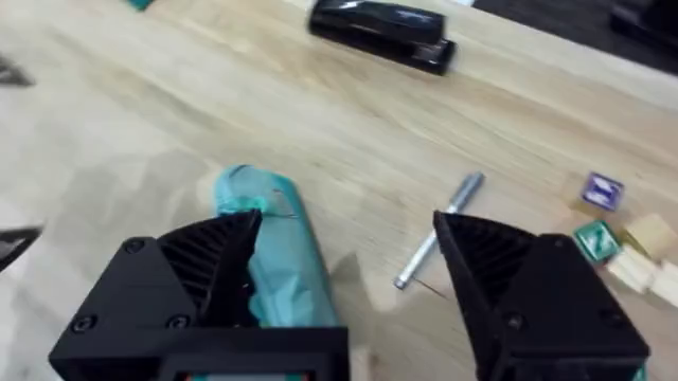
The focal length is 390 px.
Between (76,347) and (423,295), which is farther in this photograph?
(423,295)

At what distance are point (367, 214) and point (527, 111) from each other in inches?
8.03

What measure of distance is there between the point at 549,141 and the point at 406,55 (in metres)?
0.18

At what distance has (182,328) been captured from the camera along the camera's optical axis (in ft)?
0.35

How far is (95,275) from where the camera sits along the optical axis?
1.424ft

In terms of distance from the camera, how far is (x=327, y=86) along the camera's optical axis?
465mm

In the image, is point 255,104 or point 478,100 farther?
point 255,104

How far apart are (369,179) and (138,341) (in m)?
0.33

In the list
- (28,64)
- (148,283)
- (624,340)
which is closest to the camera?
(624,340)

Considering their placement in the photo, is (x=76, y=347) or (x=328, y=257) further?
(x=328, y=257)

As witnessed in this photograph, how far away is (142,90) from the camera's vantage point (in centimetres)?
51.0

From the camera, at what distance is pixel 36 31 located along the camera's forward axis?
0.58 m

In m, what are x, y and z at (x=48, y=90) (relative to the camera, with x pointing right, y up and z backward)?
(-0.410, 0.132, -0.538)

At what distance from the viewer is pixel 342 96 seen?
457mm

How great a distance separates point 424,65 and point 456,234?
0.33m

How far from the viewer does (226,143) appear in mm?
462

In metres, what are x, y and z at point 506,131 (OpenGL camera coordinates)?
(0.173, 0.056, -0.411)

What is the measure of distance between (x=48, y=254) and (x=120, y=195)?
0.10 m

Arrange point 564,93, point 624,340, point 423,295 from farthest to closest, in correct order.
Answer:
1. point 564,93
2. point 423,295
3. point 624,340

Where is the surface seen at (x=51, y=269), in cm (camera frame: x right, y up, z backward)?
(-33.7, -9.8, -44.6)

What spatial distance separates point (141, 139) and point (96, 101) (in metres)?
0.10

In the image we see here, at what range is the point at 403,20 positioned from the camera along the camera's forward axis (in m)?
0.41

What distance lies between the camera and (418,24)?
403 millimetres
